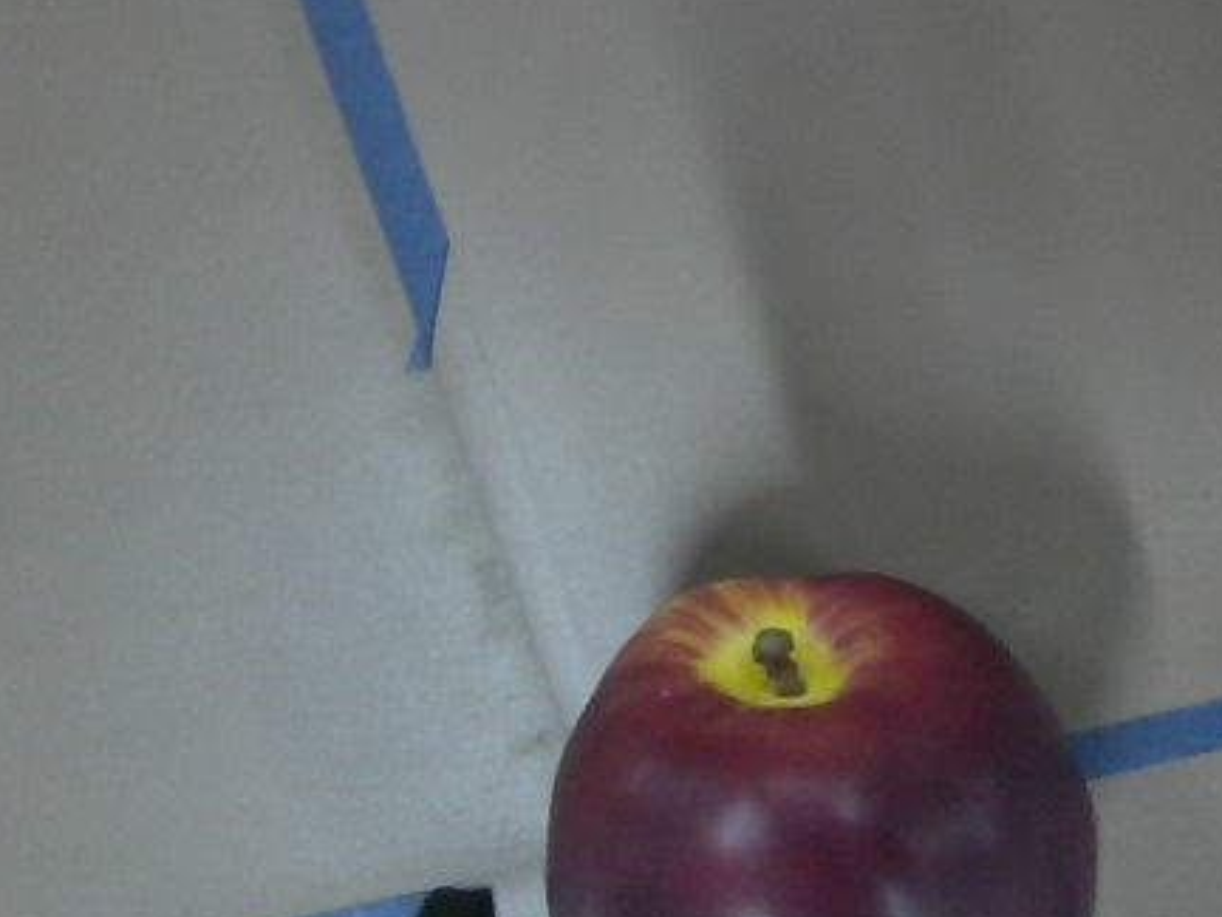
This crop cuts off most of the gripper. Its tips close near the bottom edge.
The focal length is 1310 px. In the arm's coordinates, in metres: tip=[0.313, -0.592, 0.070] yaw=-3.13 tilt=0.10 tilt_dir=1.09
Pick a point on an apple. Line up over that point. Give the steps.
Apple: pixel (821, 830)
Going straight down, the gripper lands at: (888, 882)
Gap right in the picture: about -0.008 m
Gap up in the picture: about 0.006 m
Picture right, in the arm's axes = (cos(yaw), sin(yaw)) = (cos(-3.13), sin(-3.13)) = (-1.000, -0.012)
Picture up, in the arm's axes = (-sin(yaw), cos(yaw)) = (0.012, -1.000)
Move = gap right * picture right + gap up * picture up = -0.008 * (-1.000, -0.012) + 0.006 * (0.012, -1.000) = (0.008, -0.006) m
Target = tip + move = (0.313, -0.592) + (0.008, -0.006) = (0.321, -0.598) m
Length of the move = sqrt(0.008^2 + (-0.006)^2) = 0.010 m
Lined up to begin with (within 0.02 m)? 0.010 < 0.02, so yes
